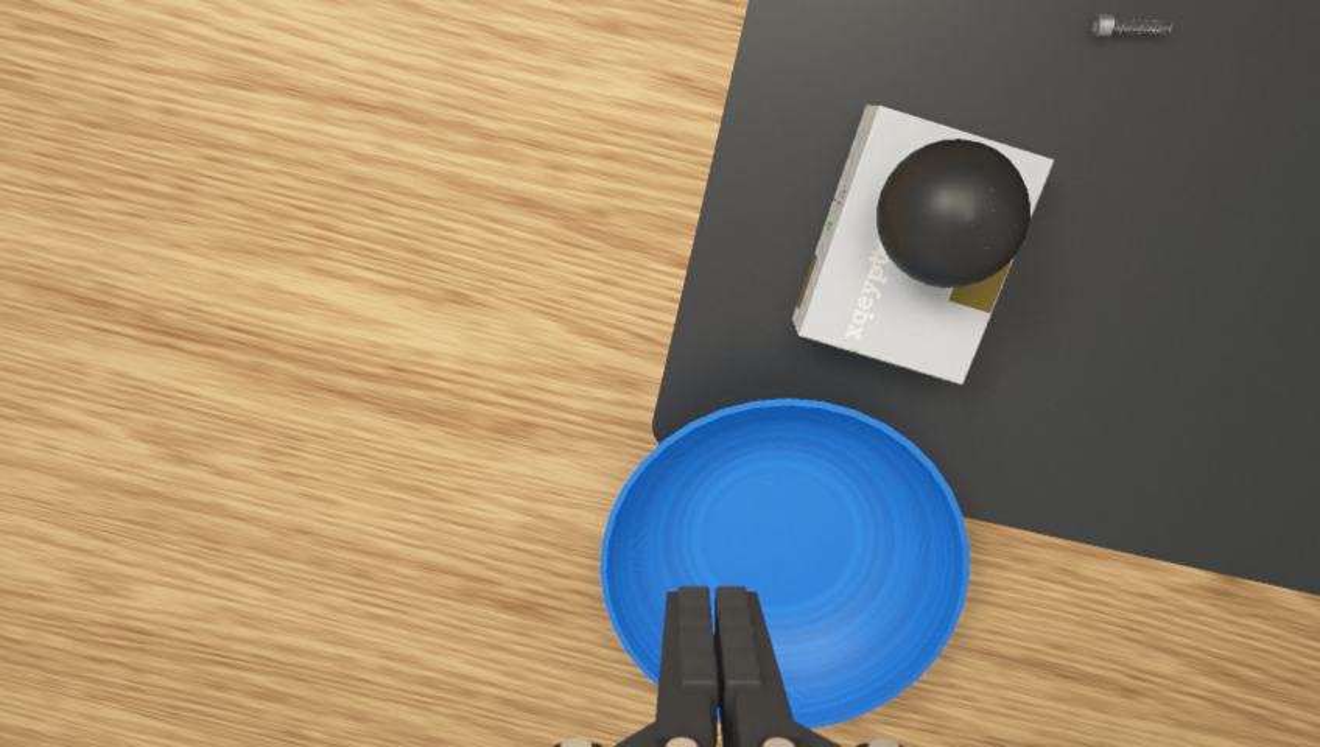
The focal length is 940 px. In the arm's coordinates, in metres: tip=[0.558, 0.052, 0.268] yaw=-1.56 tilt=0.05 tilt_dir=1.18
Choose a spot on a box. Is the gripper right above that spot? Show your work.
Box: at (867, 284)
Spot straight below the gripper: (708, 316)
Gap right in the picture ≈ 0.067 m
Gap up in the picture ≈ 0.022 m
Picture right, in the arm's axes = (cos(yaw), sin(yaw)) = (cos(-1.56), sin(-1.56)) = (0.011, -1.000)
Picture up, in the arm's axes = (-sin(yaw), cos(yaw)) = (1.000, 0.011)
Move = gap right × picture right + gap up × picture up = 0.067 × (0.011, -1.000) + 0.022 × (1.000, 0.011) = (0.023, -0.067) m
Target = tip + move = (0.558, 0.052) + (0.023, -0.067) = (0.581, -0.015) m
Length of the move = √(0.023² + (-0.067)²) = 0.071 m
Lined up (within 0.02 m)? 0.071 ≥ 0.02, so no
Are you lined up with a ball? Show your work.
Ball: at (953, 213)
Spot straight below the gripper: (708, 316)
Gap right in the picture ≈ 0.086 m
Gap up in the picture ≈ 0.058 m
Picture right, in the arm's axes = (cos(yaw), sin(yaw)) = (cos(-1.56), sin(-1.56)) = (0.011, -1.000)
Picture up, in the arm's axes = (-sin(yaw), cos(yaw)) = (1.000, 0.011)
Move = gap right × picture right + gap up × picture up = 0.086 × (0.011, -1.000) + 0.058 × (1.000, 0.011) = (0.059, -0.085) m
Target = tip + move = (0.558, 0.052) + (0.059, -0.085) = (0.617, -0.033) m
Length of the move = √(0.059² + (-0.085)²) = 0.103 m
Lined up (within 0.02 m)? 0.103 ≥ 0.02, so no
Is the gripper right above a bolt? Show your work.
Bolt: at (1127, 27)
Spot straight below the gripper: (708, 316)
Gap right in the picture ≈ 0.173 m
Gap up in the picture ≈ 0.127 m
Picture right, in the arm's axes = (cos(yaw), sin(yaw)) = (cos(-1.56), sin(-1.56)) = (0.011, -1.000)
Picture up, in the arm's axes = (-sin(yaw), cos(yaw)) = (1.000, 0.011)
Move = gap right × picture right + gap up × picture up = 0.173 × (0.011, -1.000) + 0.127 × (1.000, 0.011) = (0.129, -0.172) m
Target = tip + move = (0.558, 0.052) + (0.129, -0.172) = (0.687, -0.120) m
Length of the move = √(0.129² + (-0.172)²) = 0.215 m
Lined up (within 0.02 m)? 0.215 ≥ 0.02, so no
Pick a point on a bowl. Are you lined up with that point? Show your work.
Bowl: at (800, 540)
Spot straight below the gripper: (708, 316)
Gap right in the picture ≈ 0.048 m
Gap up in the picture ≈ -0.114 m
Picture right, in the arm's axes = (cos(yaw), sin(yaw)) = (cos(-1.56), sin(-1.56)) = (0.011, -1.000)
Picture up, in the arm's axes = (-sin(yaw), cos(yaw)) = (1.000, 0.011)
Move = gap right × picture right + gap up × picture up = 0.048 × (0.011, -1.000) + (-0.114) × (1.000, 0.011) = (-0.113, -0.049) m
Target = tip + move = (0.558, 0.052) + (-0.113, -0.049) = (0.445, 0.003) m
Length of the move = √((-0.113)² + (-0.049)²) = 0.123 m
Lined up (within 0.02 m)? 0.123 ≥ 0.02, so no
